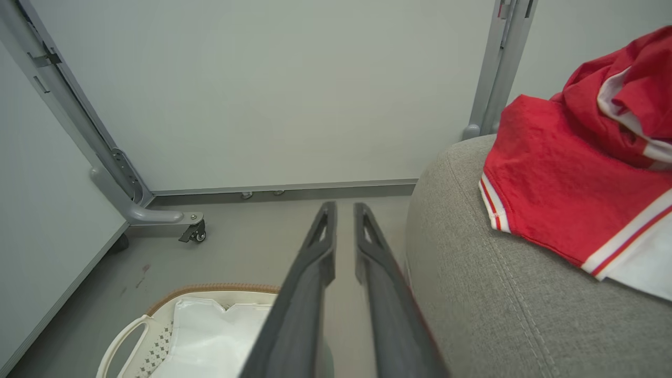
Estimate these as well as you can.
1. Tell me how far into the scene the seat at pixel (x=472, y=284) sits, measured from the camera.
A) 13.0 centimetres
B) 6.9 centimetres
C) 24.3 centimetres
C
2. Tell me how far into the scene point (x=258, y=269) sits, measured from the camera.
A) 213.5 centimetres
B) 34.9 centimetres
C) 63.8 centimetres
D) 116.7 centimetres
C
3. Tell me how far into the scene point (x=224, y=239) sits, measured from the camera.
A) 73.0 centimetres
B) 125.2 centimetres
A
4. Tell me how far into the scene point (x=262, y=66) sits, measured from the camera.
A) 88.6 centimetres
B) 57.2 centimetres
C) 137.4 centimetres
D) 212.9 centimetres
B
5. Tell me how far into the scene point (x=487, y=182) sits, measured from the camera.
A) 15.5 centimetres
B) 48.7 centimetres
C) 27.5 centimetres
C
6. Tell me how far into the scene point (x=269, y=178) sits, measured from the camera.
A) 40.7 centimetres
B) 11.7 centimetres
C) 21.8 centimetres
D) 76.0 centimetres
D
